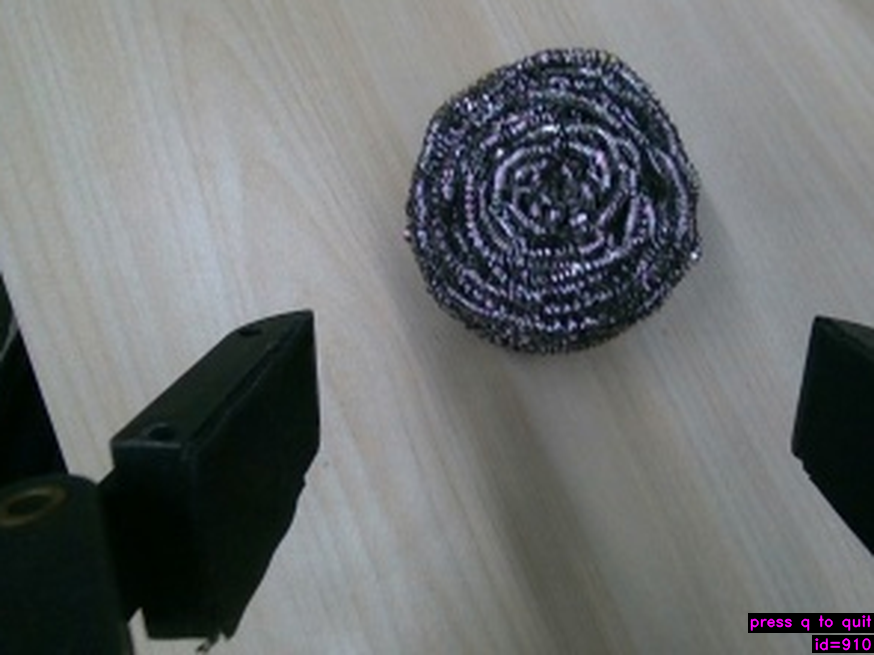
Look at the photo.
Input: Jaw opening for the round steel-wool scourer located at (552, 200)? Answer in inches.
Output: 2.1 inches.
